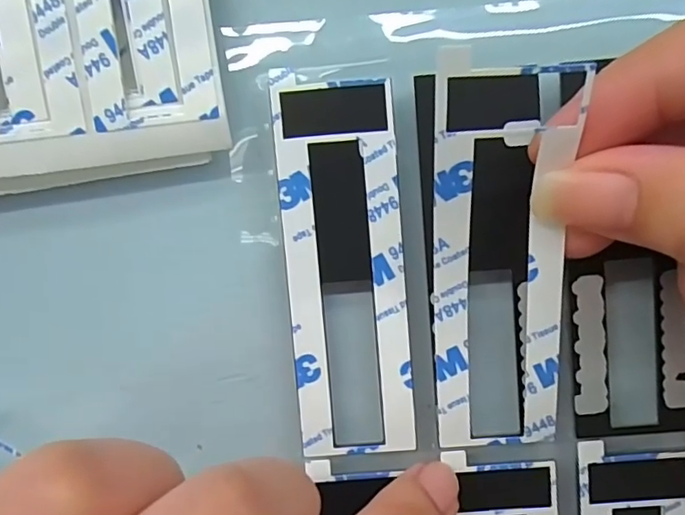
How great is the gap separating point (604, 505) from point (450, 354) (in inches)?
2.13

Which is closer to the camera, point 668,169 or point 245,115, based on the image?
point 668,169

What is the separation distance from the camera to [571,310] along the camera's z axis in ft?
0.425

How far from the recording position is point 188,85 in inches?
4.74

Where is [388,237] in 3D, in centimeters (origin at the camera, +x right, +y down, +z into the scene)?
(1.1, -0.5, 12.8)

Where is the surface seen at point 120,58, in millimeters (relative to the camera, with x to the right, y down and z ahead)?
(-48, -43, 120)

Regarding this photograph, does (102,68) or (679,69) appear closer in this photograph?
(679,69)

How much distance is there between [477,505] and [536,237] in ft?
0.215

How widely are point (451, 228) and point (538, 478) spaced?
0.218 ft

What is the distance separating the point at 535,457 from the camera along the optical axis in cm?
13.3

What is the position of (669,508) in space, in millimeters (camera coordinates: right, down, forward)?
(79, 60, 133)

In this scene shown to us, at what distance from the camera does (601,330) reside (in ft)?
0.425

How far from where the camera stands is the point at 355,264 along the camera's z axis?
0.129 m

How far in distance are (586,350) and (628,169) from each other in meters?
0.048

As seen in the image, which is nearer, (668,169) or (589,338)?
(668,169)

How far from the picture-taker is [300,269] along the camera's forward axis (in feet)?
0.424

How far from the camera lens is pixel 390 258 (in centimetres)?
12.9

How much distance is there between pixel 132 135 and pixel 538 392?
109 millimetres

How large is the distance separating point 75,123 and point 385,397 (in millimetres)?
93

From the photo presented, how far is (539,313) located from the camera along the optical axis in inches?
4.82

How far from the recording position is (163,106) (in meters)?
0.122
